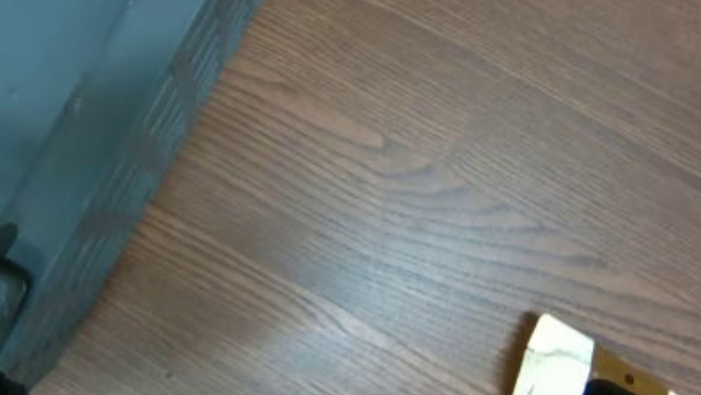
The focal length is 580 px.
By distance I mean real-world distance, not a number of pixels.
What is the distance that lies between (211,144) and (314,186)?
7.9 cm

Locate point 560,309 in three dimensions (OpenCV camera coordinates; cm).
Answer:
(15.1, 8.1, 43.1)

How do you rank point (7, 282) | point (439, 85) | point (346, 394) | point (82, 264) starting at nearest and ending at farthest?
1. point (7, 282)
2. point (82, 264)
3. point (346, 394)
4. point (439, 85)

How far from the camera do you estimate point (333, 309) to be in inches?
15.97

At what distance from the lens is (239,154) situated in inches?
15.97

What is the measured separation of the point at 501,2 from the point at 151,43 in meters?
0.310

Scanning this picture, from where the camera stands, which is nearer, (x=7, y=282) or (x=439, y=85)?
(x=7, y=282)

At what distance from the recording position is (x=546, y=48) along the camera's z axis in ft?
1.475

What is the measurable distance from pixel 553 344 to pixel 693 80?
23.5 centimetres

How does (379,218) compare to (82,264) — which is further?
(379,218)

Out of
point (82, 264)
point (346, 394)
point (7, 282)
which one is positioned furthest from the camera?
point (346, 394)

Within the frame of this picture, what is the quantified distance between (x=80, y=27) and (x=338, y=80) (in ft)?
0.615

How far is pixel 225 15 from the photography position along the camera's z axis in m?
0.294

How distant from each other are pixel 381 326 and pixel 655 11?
1.059ft

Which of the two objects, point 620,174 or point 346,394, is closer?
point 346,394

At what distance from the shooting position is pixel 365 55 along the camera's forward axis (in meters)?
0.427

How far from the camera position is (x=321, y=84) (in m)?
0.420

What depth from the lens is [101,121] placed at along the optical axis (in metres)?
0.214

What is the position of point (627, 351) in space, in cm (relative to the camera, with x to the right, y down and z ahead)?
(20.1, 11.2, 43.6)

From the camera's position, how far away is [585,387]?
15.62 inches

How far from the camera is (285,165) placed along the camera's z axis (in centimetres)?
41.0

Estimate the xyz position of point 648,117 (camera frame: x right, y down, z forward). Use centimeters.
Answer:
(22.4, -6.0, 45.6)

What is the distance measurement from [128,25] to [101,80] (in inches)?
0.96
